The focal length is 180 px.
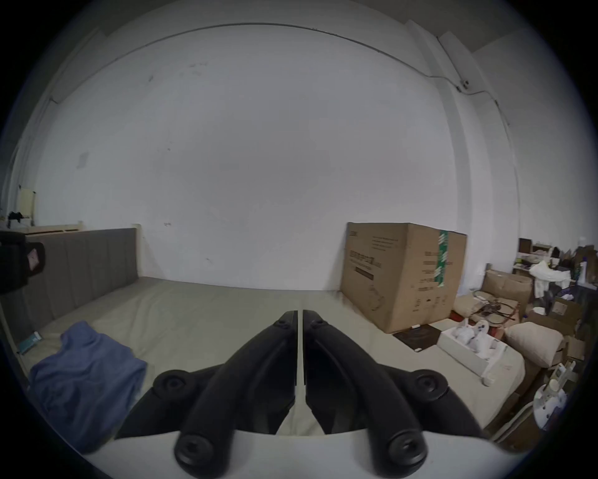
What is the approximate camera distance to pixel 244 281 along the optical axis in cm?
113.8

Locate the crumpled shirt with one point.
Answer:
(84, 373)

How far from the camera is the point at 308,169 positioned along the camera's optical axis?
3.747ft

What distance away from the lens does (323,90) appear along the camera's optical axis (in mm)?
1071

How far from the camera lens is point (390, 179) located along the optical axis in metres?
1.231

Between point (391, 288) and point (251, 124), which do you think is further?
point (251, 124)

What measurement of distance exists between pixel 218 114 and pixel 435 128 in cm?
202.7

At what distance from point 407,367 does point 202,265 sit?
1.240 meters

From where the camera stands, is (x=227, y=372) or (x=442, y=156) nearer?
(x=227, y=372)

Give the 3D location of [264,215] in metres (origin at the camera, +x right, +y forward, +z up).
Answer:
(-0.225, 1.128, 0.159)

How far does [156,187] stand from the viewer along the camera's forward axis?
0.965m

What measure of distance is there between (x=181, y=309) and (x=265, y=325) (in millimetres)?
421

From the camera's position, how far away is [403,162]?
4.021 ft

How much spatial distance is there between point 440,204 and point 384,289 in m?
1.279

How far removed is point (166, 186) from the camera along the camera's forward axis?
0.981 m

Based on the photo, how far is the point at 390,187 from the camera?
1.238 m

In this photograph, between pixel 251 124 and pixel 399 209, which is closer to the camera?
pixel 251 124

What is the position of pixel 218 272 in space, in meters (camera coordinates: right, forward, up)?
(-0.544, 1.100, -0.221)
